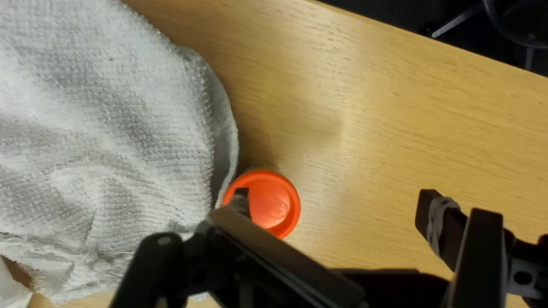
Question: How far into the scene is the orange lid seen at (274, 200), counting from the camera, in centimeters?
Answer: 20.5 cm

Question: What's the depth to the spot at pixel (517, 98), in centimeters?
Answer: 25.4 cm

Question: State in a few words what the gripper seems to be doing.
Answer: Reaching for a small round object

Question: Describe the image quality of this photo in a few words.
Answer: Slightly blurry and grainy, but adequately lit

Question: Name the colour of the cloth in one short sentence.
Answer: The cloth is white or light grey.

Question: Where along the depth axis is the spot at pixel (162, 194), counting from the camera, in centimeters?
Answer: 24.8 cm

